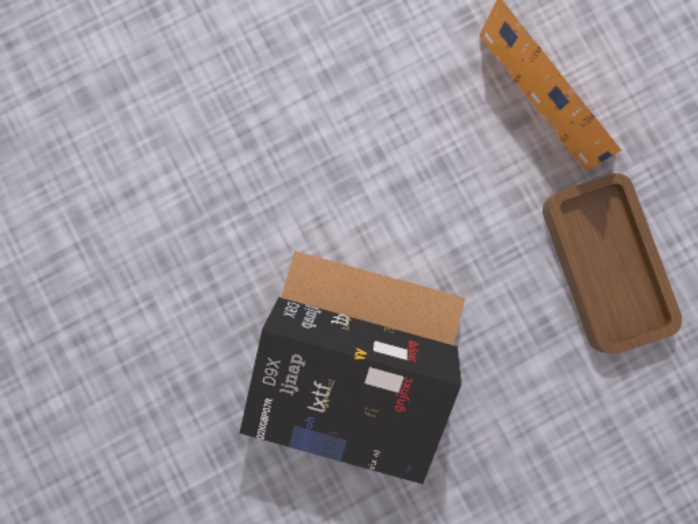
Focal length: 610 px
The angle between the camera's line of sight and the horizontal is 85 deg.
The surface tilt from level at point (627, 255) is 0 deg.
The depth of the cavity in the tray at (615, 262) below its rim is 0.8 centimetres.
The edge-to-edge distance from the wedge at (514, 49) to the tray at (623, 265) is 0.8 centimetres.
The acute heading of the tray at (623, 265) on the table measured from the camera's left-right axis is 72 deg.
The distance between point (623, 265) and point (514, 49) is 15.9 centimetres.
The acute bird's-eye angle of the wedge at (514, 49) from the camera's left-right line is 53 deg.
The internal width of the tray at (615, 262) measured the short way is 4.4 centimetres.
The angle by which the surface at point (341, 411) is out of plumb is 62 deg.
